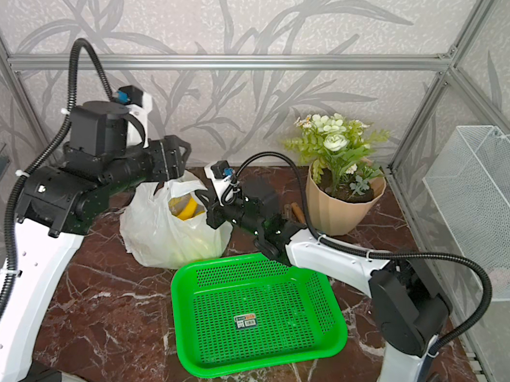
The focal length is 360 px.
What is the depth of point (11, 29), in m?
0.899
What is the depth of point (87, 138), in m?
0.421
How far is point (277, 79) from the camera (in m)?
1.025
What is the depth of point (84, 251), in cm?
101.9
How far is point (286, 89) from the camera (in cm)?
105.6
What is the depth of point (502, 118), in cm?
81.6
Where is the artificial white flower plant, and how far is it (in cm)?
(336, 147), 85.7 cm
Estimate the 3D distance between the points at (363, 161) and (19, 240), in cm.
87.4
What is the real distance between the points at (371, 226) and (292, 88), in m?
0.476
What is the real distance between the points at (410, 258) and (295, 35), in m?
0.664
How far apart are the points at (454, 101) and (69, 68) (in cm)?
102.1
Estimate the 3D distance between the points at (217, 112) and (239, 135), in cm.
12.0
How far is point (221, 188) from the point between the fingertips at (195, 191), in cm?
11.2
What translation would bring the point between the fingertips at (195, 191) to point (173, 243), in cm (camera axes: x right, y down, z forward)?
-5.6, 12.6, 2.9
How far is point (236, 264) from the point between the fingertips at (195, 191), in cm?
21.2
